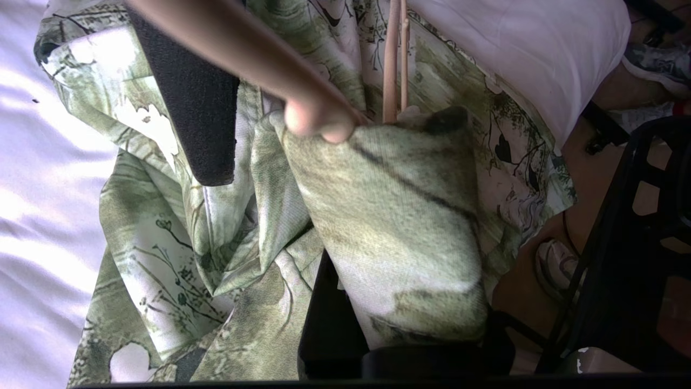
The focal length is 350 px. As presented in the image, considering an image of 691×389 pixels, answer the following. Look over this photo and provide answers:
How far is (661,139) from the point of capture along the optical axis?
28.9 centimetres

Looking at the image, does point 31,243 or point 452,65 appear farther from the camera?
point 452,65

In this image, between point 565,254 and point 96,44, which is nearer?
point 96,44

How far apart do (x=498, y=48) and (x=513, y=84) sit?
0.115 ft

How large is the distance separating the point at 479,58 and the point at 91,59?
0.923ft

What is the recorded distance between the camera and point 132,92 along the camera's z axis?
192 millimetres

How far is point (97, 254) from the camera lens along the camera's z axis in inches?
8.10

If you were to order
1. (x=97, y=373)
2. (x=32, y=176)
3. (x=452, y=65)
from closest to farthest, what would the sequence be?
(x=97, y=373) < (x=32, y=176) < (x=452, y=65)

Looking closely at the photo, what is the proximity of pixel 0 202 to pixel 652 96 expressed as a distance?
1582mm

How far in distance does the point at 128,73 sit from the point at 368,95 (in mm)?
158

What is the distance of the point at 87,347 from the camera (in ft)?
0.61

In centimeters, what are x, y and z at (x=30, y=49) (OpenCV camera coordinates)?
(-20.7, -9.9, 22.8)

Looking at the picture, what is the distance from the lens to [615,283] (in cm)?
24.9

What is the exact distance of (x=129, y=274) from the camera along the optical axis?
7.05 inches

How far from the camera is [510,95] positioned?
0.29 meters

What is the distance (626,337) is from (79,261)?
356 mm

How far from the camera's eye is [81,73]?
19.5 cm

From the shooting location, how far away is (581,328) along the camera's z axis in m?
0.23

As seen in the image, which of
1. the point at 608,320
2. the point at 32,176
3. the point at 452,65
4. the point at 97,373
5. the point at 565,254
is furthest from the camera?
the point at 565,254

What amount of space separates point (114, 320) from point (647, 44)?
5.376 ft

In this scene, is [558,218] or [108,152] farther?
[558,218]

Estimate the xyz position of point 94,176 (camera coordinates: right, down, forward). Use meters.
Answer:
(-0.154, -0.014, 0.213)

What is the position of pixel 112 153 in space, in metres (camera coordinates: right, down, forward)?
(-0.145, -0.029, 0.216)
